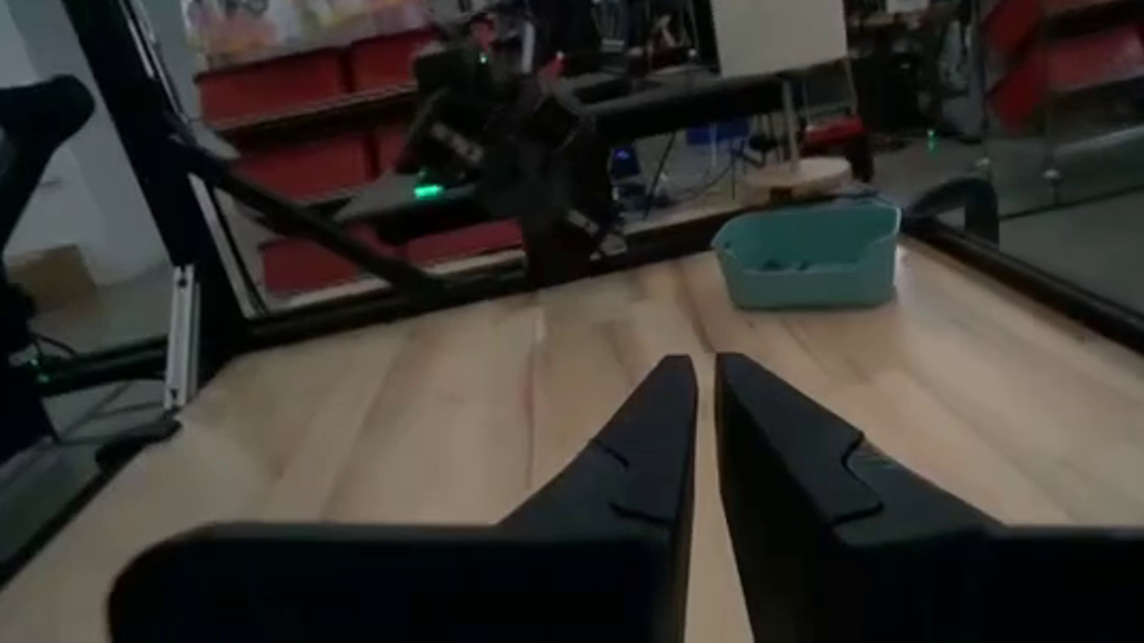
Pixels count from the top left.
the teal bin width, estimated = 143 millimeters.
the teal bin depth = 567 millimeters.
